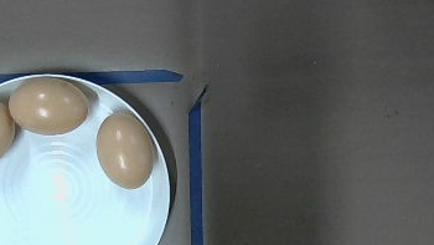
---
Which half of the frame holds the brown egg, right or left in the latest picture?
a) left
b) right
a
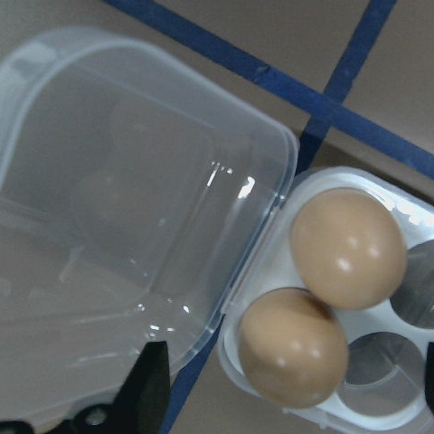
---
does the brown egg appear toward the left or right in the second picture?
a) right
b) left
a
